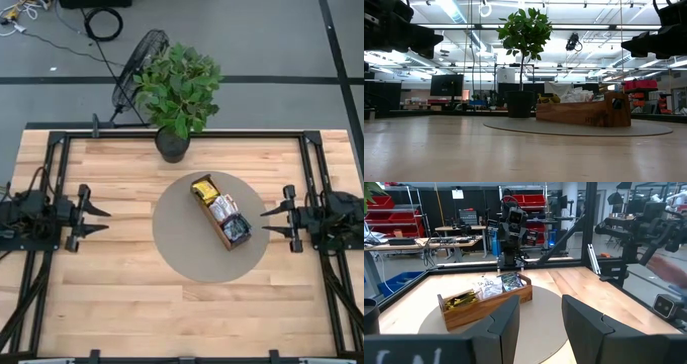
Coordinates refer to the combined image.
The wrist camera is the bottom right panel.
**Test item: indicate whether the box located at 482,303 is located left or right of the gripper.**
left

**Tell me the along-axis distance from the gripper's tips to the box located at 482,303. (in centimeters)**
25.3 cm

